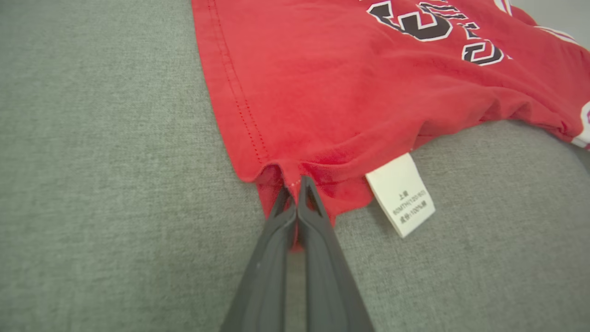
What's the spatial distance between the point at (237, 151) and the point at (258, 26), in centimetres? Estimated: 10.2 centimetres.
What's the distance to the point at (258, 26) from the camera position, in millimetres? It's 157 millimetres away.
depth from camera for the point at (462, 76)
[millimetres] Roughly 167 millimetres from the viewpoint.
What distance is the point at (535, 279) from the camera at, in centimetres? Roughly 11.1 centimetres.
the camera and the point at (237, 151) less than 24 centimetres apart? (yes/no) yes
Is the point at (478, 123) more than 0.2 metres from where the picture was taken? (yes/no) no
